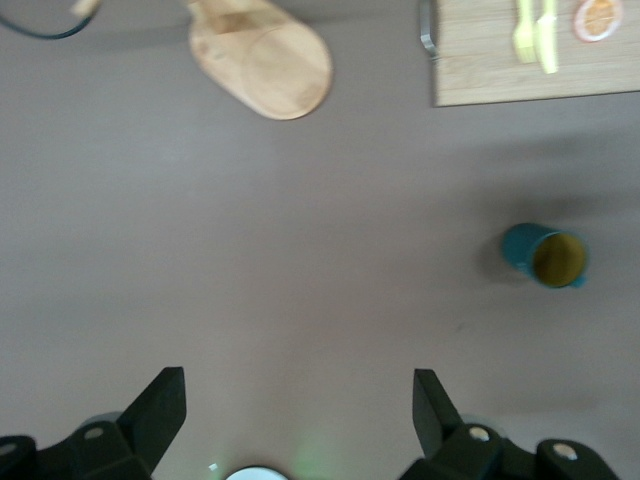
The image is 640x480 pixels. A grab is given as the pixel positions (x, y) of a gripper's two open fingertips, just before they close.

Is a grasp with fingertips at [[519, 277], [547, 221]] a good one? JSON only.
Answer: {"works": true}

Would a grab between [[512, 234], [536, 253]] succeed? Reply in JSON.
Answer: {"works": true}

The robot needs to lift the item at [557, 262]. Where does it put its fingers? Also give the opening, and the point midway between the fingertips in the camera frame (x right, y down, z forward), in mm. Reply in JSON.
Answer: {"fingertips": [[532, 283], [563, 227]], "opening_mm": 90, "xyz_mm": [324, 17, 555]}

